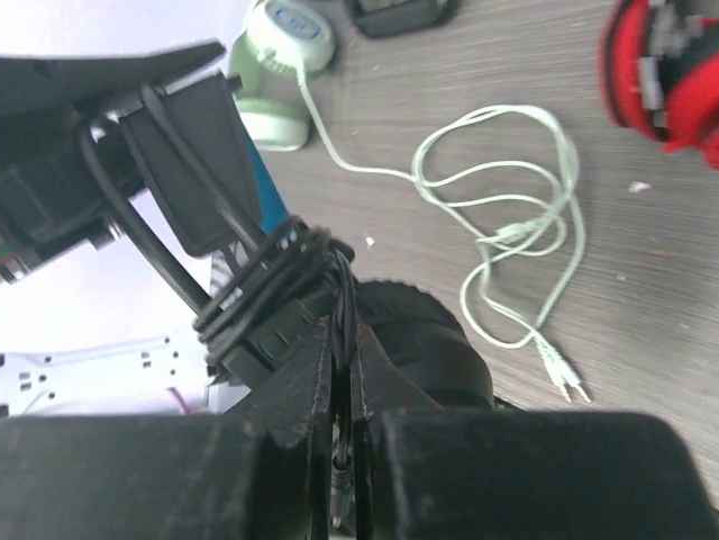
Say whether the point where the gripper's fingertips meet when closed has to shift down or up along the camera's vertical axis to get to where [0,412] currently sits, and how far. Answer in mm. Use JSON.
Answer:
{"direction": "down", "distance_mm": 109}

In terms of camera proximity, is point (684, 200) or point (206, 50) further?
point (684, 200)

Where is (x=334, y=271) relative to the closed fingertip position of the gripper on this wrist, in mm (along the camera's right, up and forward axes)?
(-4, 19, 23)

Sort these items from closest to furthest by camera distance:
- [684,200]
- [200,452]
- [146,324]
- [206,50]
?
1. [200,452]
2. [206,50]
3. [684,200]
4. [146,324]

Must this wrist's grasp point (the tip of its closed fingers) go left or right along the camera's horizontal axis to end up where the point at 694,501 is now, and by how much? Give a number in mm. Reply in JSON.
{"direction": "right", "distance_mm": 27}

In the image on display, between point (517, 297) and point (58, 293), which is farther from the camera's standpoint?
point (58, 293)

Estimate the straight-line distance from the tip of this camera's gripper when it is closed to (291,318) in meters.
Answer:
0.025

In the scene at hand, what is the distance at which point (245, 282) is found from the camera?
0.167 metres

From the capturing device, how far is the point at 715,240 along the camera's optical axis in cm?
30.3

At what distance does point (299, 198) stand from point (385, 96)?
0.195 metres

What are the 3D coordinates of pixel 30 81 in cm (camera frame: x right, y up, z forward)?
(-11.2, 6.4, 16.4)

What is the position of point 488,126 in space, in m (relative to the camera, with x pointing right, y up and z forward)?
(0.112, 0.124, 0.425)

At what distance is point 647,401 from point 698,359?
0.045 m

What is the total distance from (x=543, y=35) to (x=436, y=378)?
0.332 m

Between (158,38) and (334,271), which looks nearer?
(334,271)

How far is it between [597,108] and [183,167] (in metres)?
0.305

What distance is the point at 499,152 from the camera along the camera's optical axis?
41.8 centimetres

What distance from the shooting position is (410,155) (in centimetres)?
49.7

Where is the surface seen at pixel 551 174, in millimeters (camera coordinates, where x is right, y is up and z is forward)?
(149, 74, 380)

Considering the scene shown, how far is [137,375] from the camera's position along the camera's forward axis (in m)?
0.492

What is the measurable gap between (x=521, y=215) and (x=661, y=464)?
39.2cm

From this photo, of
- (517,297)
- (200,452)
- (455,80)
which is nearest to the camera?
(200,452)

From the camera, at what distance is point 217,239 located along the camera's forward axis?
17.8cm

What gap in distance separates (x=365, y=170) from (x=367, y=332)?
0.422 meters

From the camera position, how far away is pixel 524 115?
39.8 centimetres

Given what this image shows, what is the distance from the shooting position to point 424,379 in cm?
16.6

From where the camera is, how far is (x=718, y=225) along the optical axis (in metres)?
0.301
